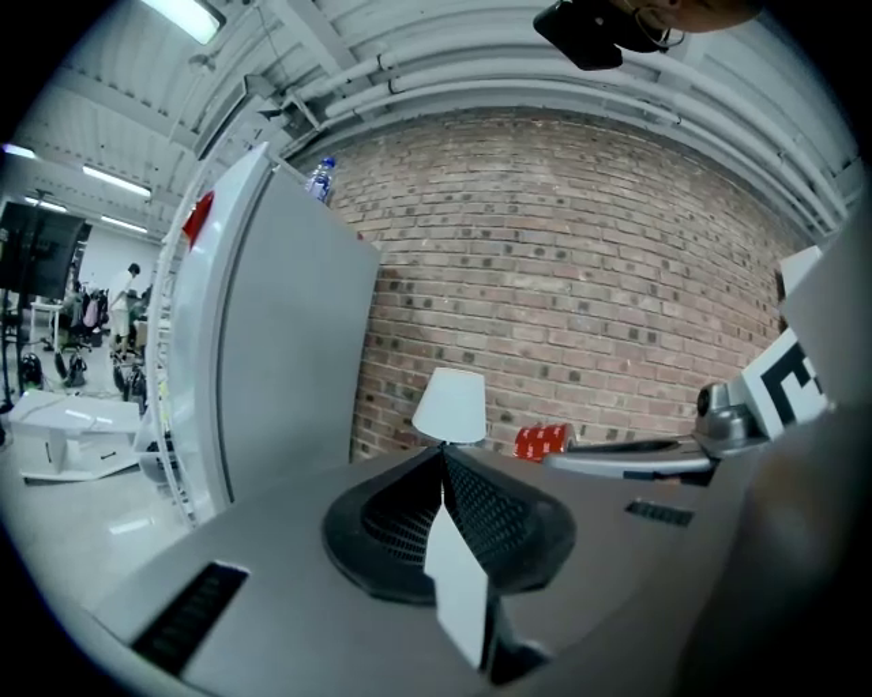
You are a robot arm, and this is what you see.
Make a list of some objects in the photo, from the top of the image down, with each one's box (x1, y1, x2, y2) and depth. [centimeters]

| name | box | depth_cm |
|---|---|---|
| blue plastic bottle | [307, 157, 335, 203] | 47.4 |
| red object | [514, 423, 572, 463] | 14.5 |

